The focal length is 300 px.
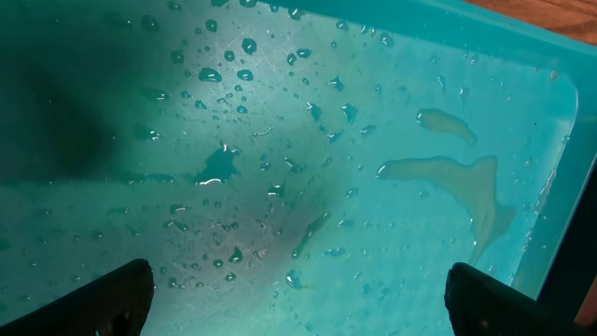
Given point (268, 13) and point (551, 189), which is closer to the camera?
point (268, 13)

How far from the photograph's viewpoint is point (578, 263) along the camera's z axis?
221 millimetres

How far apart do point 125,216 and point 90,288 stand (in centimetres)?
5.6

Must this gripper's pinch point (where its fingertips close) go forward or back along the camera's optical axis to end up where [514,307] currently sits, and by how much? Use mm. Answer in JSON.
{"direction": "back", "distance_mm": 28}

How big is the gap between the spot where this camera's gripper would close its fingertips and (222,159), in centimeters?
6.1

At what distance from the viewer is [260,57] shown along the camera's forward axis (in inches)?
4.83

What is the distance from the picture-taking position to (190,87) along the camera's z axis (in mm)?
117

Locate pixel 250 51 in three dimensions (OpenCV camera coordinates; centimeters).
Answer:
(-2.0, -4.7, 12.1)

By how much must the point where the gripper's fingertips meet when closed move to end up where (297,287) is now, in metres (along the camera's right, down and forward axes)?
(-0.001, 0.032, 0.071)

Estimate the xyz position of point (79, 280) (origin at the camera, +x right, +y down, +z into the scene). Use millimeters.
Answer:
(-91, 46, 123)

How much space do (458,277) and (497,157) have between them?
5.53 inches

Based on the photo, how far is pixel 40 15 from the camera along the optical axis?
3.72 inches

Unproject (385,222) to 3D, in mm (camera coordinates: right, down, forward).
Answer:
(50, 31, 176)

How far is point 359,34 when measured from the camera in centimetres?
13.5

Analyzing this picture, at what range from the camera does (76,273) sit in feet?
0.401

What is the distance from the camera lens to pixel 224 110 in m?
0.124

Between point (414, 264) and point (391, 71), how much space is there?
12.5 centimetres

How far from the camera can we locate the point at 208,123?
4.85 inches

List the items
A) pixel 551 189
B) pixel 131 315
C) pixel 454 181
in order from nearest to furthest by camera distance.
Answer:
pixel 131 315 < pixel 454 181 < pixel 551 189

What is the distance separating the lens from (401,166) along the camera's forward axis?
16.8cm

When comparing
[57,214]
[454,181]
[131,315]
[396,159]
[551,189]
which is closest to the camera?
[131,315]

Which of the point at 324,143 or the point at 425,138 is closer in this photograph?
the point at 324,143

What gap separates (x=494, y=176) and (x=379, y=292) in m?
0.109

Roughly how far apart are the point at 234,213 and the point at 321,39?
3.38 inches

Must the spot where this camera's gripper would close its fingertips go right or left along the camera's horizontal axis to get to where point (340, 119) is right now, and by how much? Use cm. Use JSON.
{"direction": "right", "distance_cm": 2.1}

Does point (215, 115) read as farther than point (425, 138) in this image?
No

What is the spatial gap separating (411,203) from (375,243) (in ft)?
0.104
